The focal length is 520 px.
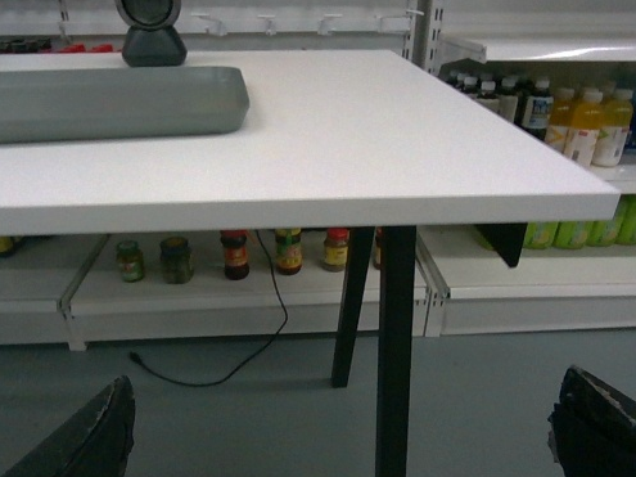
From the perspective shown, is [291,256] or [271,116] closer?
[271,116]

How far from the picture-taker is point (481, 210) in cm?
41.0

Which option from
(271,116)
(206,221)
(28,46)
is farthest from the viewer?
(28,46)

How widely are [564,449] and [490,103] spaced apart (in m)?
1.28

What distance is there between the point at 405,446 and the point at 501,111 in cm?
94.4

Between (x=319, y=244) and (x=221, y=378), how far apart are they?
1.610ft

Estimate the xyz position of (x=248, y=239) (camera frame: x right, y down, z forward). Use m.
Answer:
(-0.208, 0.004, 1.542)

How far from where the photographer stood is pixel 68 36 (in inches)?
54.35

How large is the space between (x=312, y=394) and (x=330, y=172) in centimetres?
89.3

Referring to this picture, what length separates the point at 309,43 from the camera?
1460mm

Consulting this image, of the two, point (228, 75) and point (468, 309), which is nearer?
point (228, 75)

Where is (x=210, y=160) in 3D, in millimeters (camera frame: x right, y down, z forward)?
(-98, -71, 467)

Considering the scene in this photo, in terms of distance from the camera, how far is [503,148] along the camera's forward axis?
1.689 feet

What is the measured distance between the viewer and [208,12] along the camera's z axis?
138.8cm

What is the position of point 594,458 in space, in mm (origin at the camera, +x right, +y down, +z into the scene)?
(47, 37, 87)

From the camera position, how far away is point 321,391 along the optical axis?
1237mm

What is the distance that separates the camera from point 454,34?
4.818ft

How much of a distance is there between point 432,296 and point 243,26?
34.77 inches

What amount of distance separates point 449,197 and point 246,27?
1.18 metres

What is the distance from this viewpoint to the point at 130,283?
1.34 metres

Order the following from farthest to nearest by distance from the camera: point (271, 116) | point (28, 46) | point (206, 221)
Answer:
1. point (28, 46)
2. point (271, 116)
3. point (206, 221)

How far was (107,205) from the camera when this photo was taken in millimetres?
376

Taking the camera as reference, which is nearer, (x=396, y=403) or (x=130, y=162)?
(x=130, y=162)
